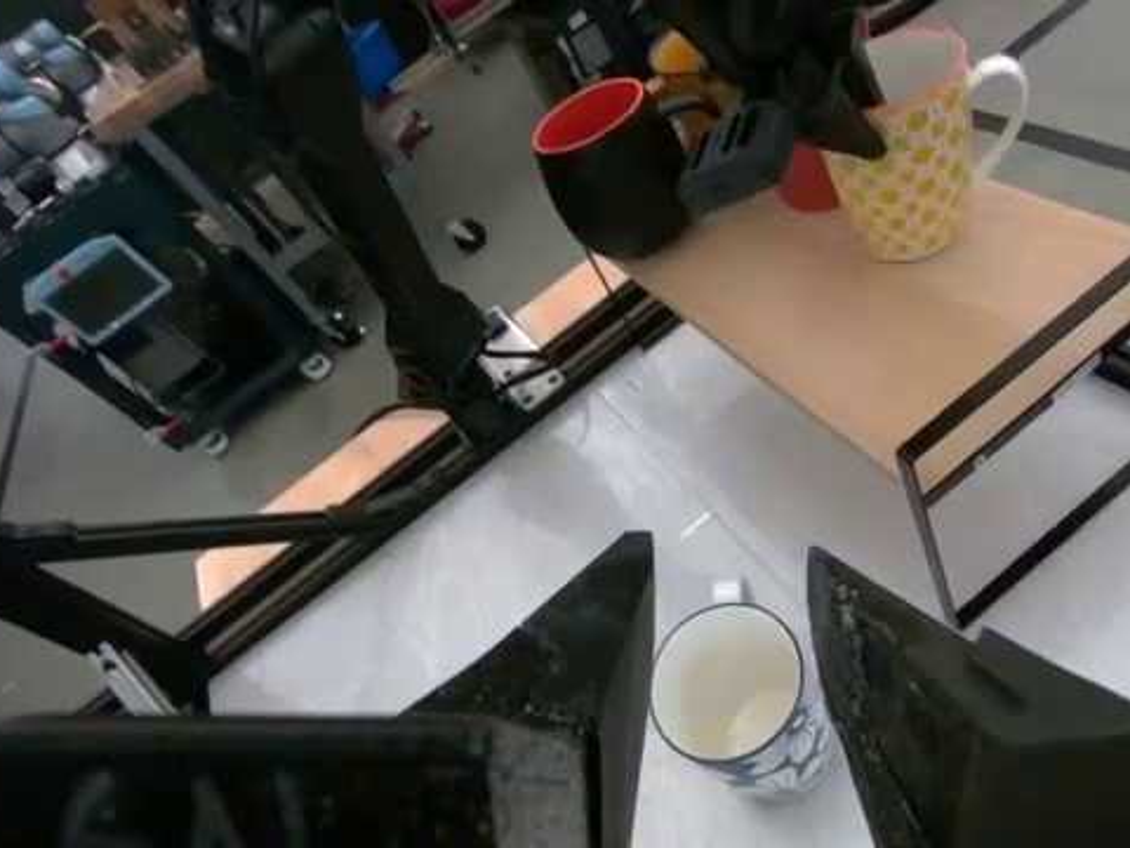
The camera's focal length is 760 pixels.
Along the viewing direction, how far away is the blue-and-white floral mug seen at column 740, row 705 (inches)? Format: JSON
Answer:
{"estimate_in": 15.1}
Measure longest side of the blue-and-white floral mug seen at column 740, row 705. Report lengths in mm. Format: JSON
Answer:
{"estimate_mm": 114}
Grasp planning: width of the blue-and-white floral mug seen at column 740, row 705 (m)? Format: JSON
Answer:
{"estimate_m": 0.076}
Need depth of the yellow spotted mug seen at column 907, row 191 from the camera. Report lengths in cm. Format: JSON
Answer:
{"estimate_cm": 42.6}
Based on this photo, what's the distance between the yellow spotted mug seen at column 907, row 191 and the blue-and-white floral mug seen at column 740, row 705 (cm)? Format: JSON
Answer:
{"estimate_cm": 29.2}
